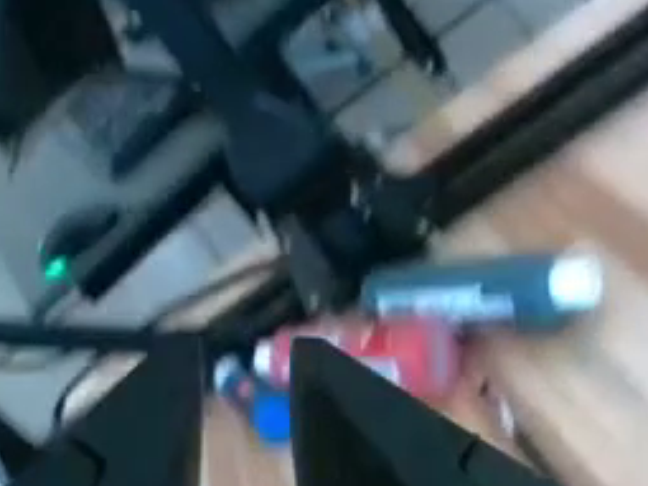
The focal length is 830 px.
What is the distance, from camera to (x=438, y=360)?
561 mm

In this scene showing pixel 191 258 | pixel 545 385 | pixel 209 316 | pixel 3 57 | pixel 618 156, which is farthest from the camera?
pixel 191 258

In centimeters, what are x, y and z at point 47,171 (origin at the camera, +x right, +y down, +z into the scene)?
(-44.4, -11.4, 126.9)

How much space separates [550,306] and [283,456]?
217 mm

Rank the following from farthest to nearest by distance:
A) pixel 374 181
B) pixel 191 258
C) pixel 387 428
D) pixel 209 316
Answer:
pixel 191 258 > pixel 209 316 > pixel 374 181 > pixel 387 428

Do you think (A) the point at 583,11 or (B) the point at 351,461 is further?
(A) the point at 583,11

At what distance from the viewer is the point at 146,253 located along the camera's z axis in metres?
0.964

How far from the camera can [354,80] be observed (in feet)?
9.802

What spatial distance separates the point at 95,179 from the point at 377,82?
1.939 metres

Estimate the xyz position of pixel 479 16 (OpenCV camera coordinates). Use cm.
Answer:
(51.1, -77.5, 294.9)

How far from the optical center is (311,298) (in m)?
0.697

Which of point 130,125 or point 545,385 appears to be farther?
point 130,125

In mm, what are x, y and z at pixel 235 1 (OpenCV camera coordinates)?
(-117, -313, 1061)

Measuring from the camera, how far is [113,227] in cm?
94.6

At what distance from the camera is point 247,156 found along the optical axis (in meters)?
0.675

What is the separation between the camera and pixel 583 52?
75.1 centimetres

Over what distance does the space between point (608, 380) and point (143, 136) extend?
71.6 cm

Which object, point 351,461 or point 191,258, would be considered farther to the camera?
point 191,258

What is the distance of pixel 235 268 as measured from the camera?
0.847 metres

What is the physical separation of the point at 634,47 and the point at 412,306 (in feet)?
1.011

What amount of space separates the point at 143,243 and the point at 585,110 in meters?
0.498

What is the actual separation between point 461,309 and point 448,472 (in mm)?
508

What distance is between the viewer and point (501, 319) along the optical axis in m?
0.565
